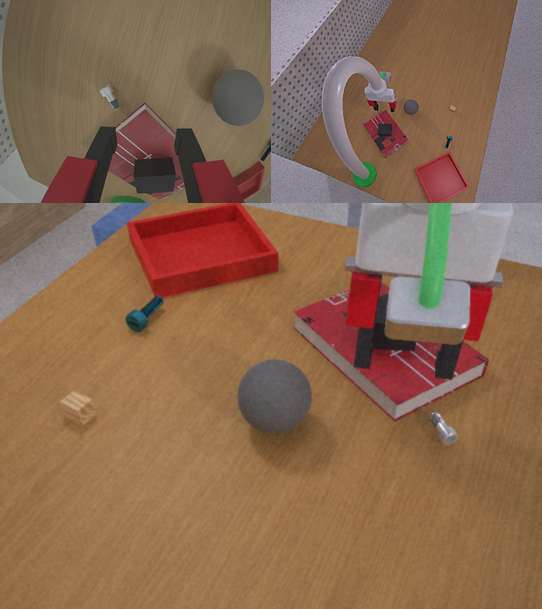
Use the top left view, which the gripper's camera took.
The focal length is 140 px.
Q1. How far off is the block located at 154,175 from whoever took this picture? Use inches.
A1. Approximately 6.0 inches.

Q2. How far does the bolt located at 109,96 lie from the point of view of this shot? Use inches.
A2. Approximately 6.4 inches.

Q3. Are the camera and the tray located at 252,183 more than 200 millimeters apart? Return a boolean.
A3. True

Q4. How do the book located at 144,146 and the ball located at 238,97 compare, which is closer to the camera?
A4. The ball.

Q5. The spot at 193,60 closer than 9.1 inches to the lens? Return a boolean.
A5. True

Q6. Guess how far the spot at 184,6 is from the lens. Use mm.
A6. Approximately 127 millimeters.

